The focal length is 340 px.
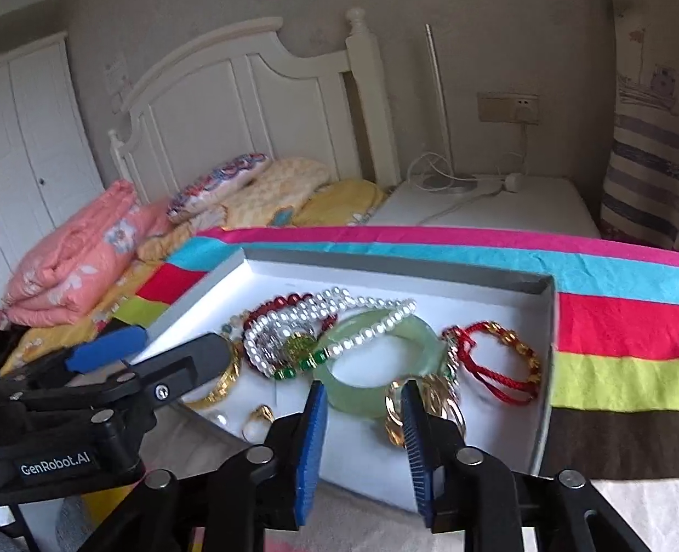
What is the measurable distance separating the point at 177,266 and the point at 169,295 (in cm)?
6.7

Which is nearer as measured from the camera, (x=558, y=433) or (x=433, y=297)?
(x=558, y=433)

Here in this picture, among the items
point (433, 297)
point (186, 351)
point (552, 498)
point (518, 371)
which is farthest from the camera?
point (433, 297)

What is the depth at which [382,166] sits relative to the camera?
0.993 meters

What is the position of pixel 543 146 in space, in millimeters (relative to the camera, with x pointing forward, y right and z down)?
(782, 567, -384)

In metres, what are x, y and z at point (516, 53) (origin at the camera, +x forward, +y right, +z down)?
(0.675, 0.457, -0.621)

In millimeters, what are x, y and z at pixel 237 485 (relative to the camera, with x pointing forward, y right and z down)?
(61, -23, 45)

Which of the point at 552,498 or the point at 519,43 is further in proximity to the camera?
the point at 519,43

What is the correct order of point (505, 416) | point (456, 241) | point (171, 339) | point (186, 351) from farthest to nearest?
point (456, 241) > point (171, 339) > point (505, 416) > point (186, 351)

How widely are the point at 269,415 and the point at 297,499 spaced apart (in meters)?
0.131

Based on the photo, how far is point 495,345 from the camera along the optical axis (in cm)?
19.4

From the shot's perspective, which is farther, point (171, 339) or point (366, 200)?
point (366, 200)

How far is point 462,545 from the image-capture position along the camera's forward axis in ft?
0.338

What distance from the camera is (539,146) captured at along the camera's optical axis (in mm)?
787

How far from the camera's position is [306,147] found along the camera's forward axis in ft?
3.529

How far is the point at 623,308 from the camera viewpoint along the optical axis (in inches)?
7.36

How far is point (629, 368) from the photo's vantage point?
0.146 metres

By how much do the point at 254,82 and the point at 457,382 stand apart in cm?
116.5

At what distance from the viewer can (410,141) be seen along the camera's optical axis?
3.154 feet

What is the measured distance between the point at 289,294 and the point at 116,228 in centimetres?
103.3

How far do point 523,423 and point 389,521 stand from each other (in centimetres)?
8.3

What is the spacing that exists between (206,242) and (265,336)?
284mm

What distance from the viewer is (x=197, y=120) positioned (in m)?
1.189
